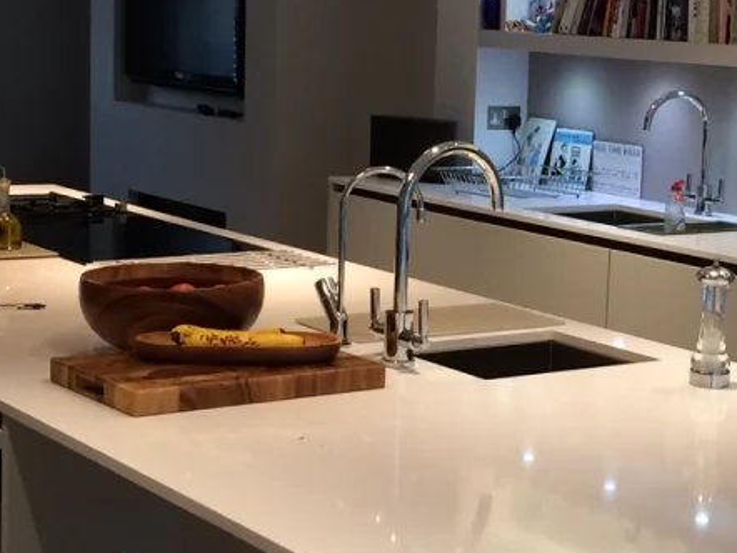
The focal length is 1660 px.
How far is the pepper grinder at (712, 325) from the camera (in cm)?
287.5
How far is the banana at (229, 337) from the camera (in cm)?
278.0
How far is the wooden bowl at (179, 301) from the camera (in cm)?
287.5
